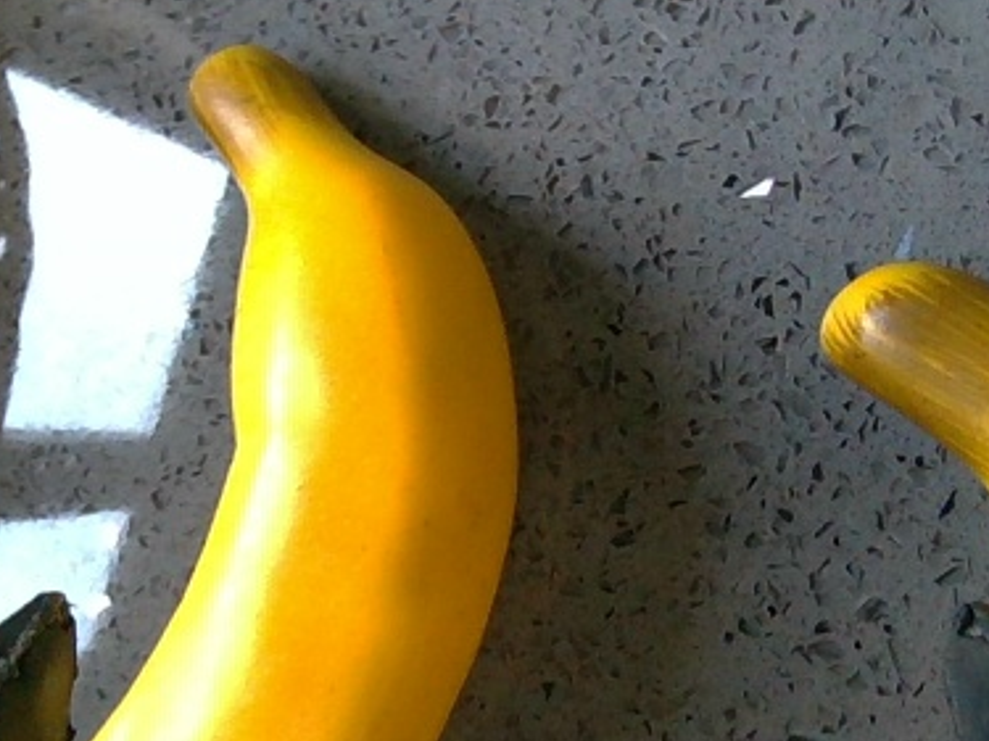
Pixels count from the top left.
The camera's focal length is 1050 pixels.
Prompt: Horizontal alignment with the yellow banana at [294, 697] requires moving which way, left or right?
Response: left

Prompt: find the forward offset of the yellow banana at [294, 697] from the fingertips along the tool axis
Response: 10 mm

